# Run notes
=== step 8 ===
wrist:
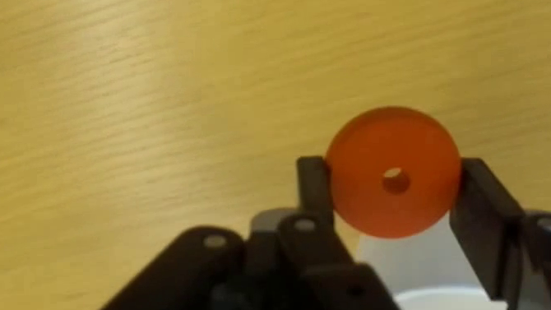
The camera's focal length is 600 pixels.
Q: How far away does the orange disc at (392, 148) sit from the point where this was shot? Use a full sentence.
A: The depth of the orange disc at (392, 148) is 168 millimeters.
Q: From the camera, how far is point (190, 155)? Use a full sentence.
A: The distance between the lens and point (190, 155) is 304 millimeters.
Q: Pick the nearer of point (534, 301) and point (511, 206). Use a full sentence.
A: Measured from the camera, the closer of point (534, 301) and point (511, 206) is point (534, 301).
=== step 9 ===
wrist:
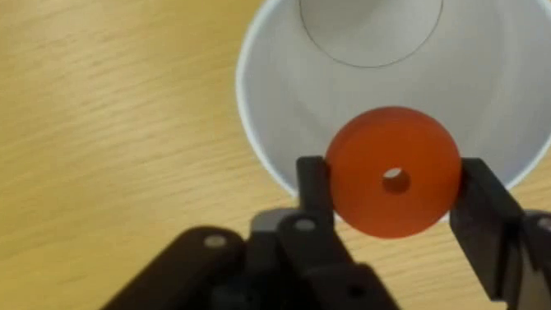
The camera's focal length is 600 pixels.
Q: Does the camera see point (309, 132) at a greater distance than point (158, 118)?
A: no
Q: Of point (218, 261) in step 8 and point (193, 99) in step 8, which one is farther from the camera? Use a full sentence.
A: Looking at point (193, 99) in step 8 and point (218, 261) in step 8, the one further back is point (193, 99) in step 8.
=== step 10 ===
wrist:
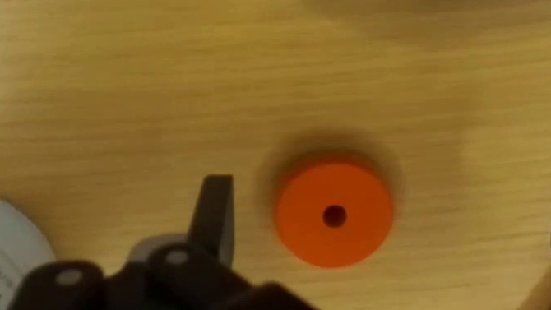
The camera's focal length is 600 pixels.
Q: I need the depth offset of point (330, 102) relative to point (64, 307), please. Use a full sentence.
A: The additional distance from the camera to point (330, 102), beyond point (64, 307), is 83 millimeters.
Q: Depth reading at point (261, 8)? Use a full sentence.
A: The camera sees point (261, 8) at a depth of 173 millimeters.
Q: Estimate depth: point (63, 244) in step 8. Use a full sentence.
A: The camera is separated from point (63, 244) in step 8 by 336 millimeters.
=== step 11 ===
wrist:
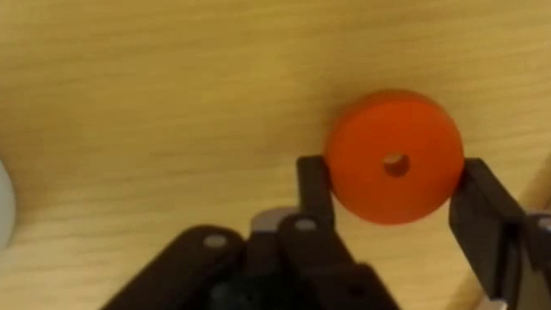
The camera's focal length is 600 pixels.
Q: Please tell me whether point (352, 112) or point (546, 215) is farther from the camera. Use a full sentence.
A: In terms of distance to the camera, between point (352, 112) and point (546, 215) the larger belongs to point (352, 112).
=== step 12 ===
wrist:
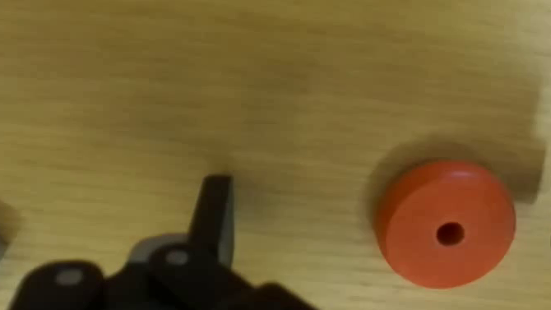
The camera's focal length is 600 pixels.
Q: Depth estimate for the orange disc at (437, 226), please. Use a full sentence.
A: The camera sees the orange disc at (437, 226) at a depth of 163 millimeters.
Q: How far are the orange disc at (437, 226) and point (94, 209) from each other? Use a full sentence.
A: From the orange disc at (437, 226) to point (94, 209) it is 93 millimeters.
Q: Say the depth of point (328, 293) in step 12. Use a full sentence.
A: Point (328, 293) in step 12 lies at roughly 183 millimeters from the camera.
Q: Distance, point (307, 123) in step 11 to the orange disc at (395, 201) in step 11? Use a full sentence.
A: The distance separating point (307, 123) in step 11 and the orange disc at (395, 201) in step 11 is roughly 36 millimeters.
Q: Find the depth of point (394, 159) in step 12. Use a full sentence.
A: The distance from the camera to point (394, 159) in step 12 comes out to 165 millimeters.
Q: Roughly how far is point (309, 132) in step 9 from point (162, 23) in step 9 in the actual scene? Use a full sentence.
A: Going straight from point (309, 132) in step 9 to point (162, 23) in step 9 covers 103 millimeters.
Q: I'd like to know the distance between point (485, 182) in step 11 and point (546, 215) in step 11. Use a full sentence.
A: Going straight from point (485, 182) in step 11 to point (546, 215) in step 11 covers 22 millimeters.
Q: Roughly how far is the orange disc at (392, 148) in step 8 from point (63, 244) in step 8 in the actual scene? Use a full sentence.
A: The distance of the orange disc at (392, 148) in step 8 from point (63, 244) in step 8 is about 230 millimeters.
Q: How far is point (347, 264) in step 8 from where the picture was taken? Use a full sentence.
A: In camera coordinates, point (347, 264) in step 8 has a depth of 108 millimeters.
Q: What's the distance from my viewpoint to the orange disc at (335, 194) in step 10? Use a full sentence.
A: From the lens, the orange disc at (335, 194) in step 10 is about 185 millimeters away.
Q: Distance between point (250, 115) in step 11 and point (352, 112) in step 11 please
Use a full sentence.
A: Point (352, 112) in step 11 lies at a distance from point (250, 115) in step 11 of about 32 millimeters.
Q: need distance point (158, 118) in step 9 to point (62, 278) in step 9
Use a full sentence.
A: As the crow flies, point (158, 118) in step 9 to point (62, 278) in step 9 is 120 millimeters.
